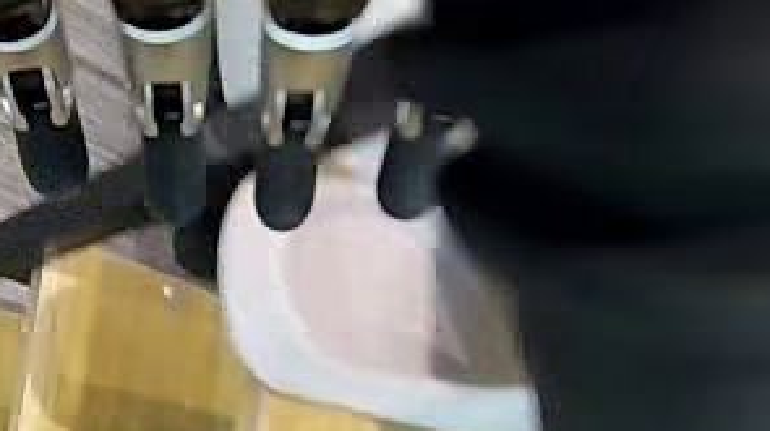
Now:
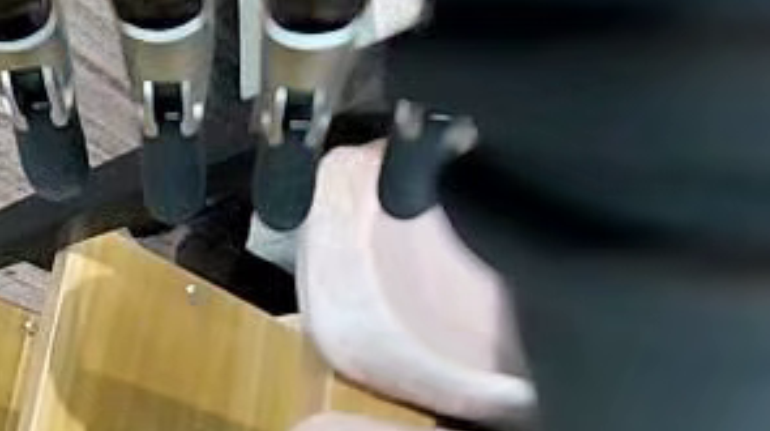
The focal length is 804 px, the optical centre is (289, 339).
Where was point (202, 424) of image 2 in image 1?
[187, 423]
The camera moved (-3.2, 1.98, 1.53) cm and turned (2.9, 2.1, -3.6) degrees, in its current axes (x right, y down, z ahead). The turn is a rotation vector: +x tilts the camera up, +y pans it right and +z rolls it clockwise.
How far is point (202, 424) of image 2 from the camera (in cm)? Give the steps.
Match in image 1: (187, 423)
Lens distortion: small
Without the rotation = (187, 423) rotated by (-2.9, -2.1, 3.6) degrees = (150, 457)
Disparity in x = 150 - 202 = -52 px
Pixels from centre = 150 - 289 = -139 px
Depth = (focal length * move right - pixels from centre * move ahead) / disparity = (804 * (-3.2) - (-139) * 1.53) / (-52) = (-2572.8 - (-212.67)) / (-52) = -2360.13 / (-52) = 45.4 cm
